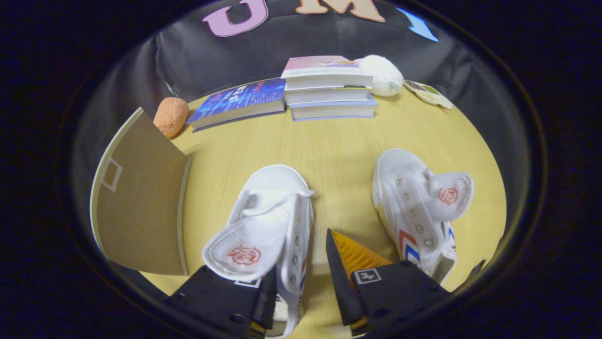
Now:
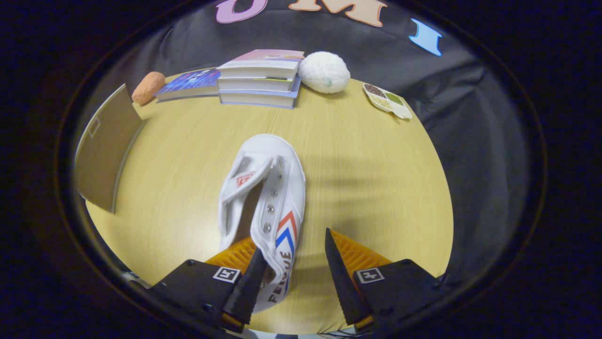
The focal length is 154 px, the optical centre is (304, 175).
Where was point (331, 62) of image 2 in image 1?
[386, 65]
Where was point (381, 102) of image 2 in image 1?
[428, 97]
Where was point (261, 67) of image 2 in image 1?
[335, 74]
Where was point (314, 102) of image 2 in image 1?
[384, 107]
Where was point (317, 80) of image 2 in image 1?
[382, 84]
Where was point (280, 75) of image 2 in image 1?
[356, 83]
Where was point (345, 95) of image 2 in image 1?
[399, 95]
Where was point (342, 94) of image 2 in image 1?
[398, 95]
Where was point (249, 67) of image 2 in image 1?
[321, 75]
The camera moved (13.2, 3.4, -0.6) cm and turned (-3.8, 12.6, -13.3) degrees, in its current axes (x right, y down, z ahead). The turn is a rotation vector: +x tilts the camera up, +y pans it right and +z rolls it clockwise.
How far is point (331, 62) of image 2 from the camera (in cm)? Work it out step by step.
Match in image 1: (386, 65)
Lens distortion: too large to triangulate
Estimated depth ≈ 25.0 cm
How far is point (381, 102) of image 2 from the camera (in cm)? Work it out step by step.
Match in image 1: (428, 97)
Lens distortion: too large to triangulate
Estimated depth ≈ 35.5 cm
